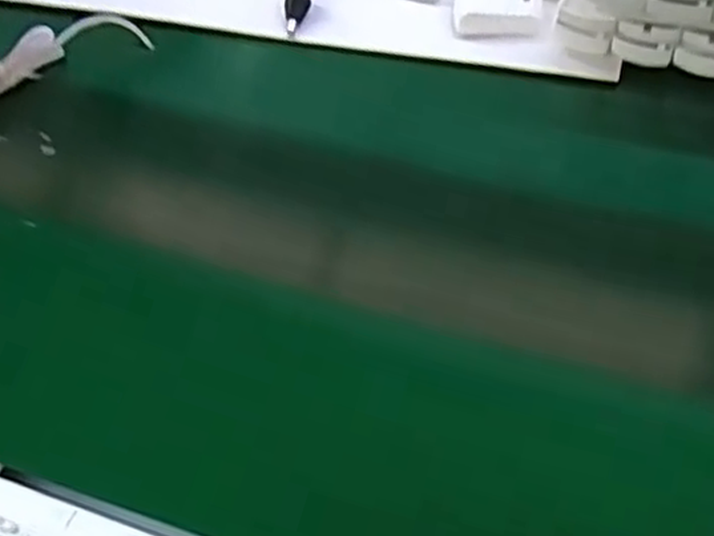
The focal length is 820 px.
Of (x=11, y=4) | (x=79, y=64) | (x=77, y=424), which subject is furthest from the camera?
(x=11, y=4)

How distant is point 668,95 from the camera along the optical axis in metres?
0.541

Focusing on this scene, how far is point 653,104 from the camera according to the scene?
54.7 cm

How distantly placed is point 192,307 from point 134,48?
0.187 m

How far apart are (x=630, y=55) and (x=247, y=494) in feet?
1.313

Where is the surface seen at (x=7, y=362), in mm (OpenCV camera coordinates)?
(-211, 58, 515)

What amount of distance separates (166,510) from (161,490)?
14 millimetres

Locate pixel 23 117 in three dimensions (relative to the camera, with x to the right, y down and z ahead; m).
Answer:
(-0.220, -0.098, 0.571)

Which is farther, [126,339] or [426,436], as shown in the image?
[426,436]

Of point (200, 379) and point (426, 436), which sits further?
point (426, 436)

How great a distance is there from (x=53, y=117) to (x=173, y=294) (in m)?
0.139

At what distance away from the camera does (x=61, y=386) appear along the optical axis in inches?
20.69

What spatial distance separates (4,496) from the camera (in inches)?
15.45

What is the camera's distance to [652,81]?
54.0 cm

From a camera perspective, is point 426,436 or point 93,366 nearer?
point 93,366

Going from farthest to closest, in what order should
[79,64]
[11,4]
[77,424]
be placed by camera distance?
[11,4]
[79,64]
[77,424]

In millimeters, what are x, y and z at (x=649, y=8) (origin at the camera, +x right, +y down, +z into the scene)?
(177, -157, 495)

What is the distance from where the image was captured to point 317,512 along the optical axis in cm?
61.7

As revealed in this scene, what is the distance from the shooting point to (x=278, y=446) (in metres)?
0.606

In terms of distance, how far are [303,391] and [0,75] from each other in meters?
0.299

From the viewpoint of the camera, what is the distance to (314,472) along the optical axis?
0.619 m

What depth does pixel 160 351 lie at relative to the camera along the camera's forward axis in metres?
0.560

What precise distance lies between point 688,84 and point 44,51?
1.433 ft
